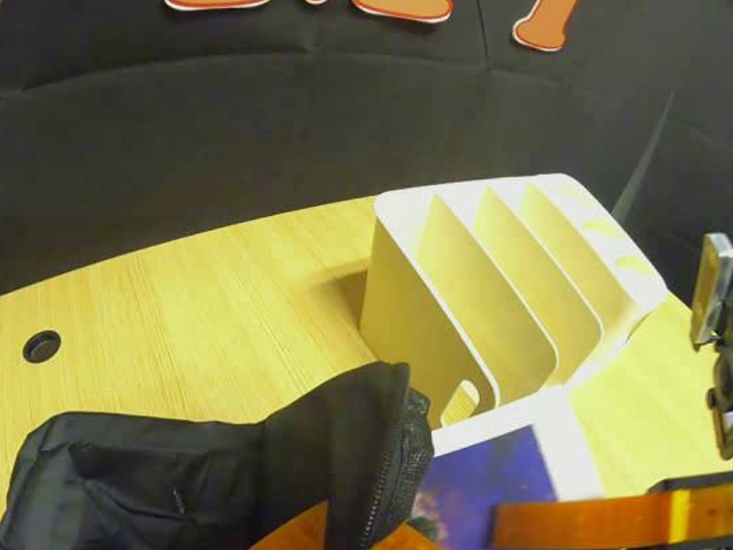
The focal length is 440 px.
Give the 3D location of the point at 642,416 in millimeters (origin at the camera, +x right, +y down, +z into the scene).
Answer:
(402, 207, 491)

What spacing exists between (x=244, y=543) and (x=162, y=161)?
19.66 inches

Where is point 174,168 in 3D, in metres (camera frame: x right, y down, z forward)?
(-0.248, -0.170, 0.517)

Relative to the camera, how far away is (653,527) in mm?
93

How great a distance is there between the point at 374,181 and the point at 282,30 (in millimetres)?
371

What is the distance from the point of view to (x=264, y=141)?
1.852ft

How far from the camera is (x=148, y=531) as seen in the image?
0.750 feet

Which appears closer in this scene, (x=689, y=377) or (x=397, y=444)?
(x=397, y=444)

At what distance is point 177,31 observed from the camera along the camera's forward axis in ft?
1.203

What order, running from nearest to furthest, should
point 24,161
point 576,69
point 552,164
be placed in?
point 24,161 → point 576,69 → point 552,164

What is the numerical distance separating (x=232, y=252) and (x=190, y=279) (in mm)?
85

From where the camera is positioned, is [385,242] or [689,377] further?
[689,377]

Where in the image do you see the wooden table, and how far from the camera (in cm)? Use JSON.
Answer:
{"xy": [176, 321], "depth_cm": 50.2}

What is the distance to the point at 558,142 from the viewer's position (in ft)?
2.600

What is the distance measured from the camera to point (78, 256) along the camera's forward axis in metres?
0.527

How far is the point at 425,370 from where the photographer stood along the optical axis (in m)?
0.412

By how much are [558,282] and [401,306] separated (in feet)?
0.619

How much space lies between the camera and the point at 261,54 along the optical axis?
0.448 meters
